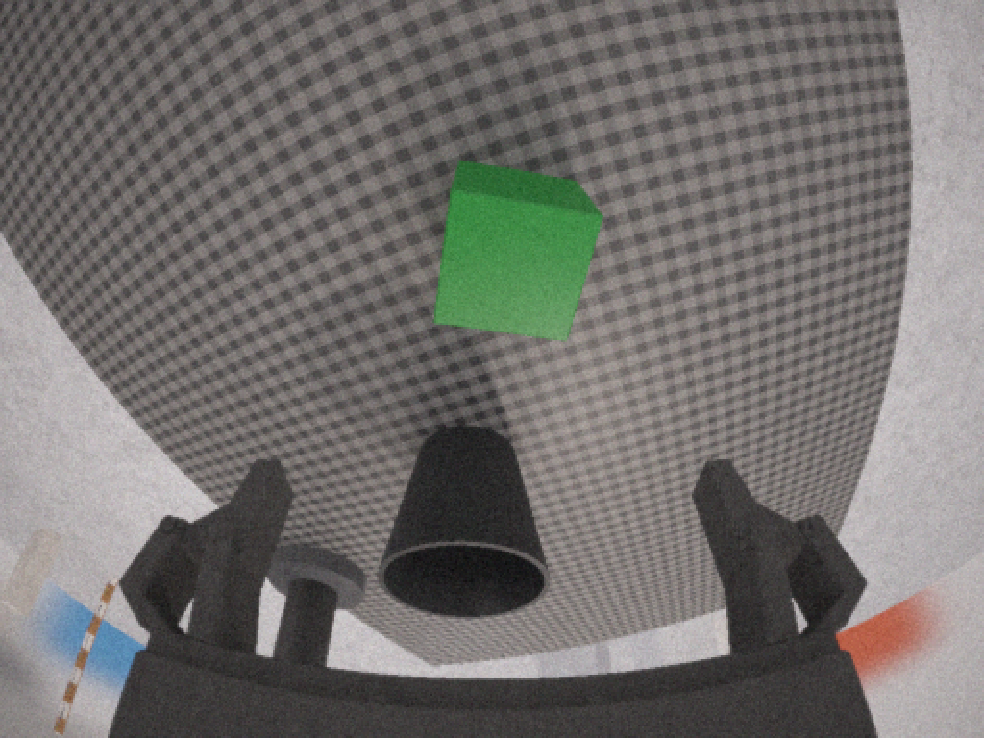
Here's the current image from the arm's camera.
Depth-wise, along the approach, the cup lies in front of the fingers by 56 mm.
Counting only the direction the gripper points, the block is ahead of the jaw tips by 70 mm.
From the hand's current position, the cup is to the left.
